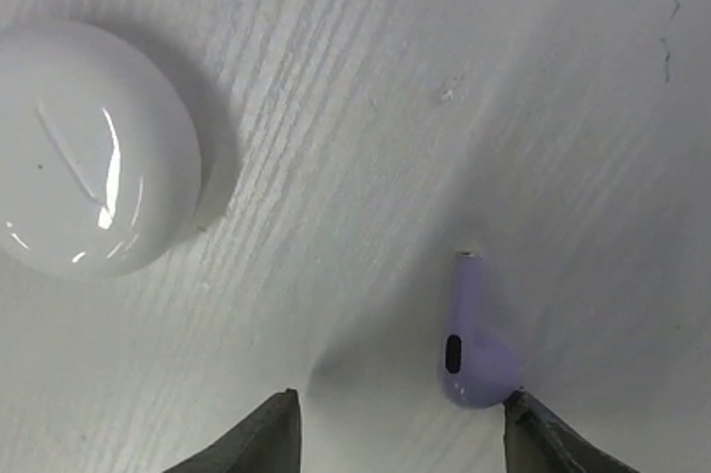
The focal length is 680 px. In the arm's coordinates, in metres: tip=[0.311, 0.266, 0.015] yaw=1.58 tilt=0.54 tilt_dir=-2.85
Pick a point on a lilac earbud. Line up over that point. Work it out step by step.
Lilac earbud: pixel (477, 370)
Where the gripper would land: (406, 394)
Error right in the image: about 0.016 m
Error up in the image: about 0.008 m
Image right, in the arm's axes = (cos(yaw), sin(yaw)) = (cos(1.58), sin(1.58)) = (-0.009, 1.000)
Image up, in the arm's axes = (-sin(yaw), cos(yaw)) = (-1.000, -0.009)
Move = error right * image right + error up * image up = 0.016 * (-0.009, 1.000) + 0.008 * (-1.000, -0.009) = (-0.008, 0.016) m
Goal = tip + move = (0.311, 0.266) + (-0.008, 0.016) = (0.303, 0.282) m
Distance to move = sqrt((-0.008)^2 + 0.016^2) = 0.018 m
Lined up to begin with (within 0.02 m)? 0.018 < 0.02, so yes
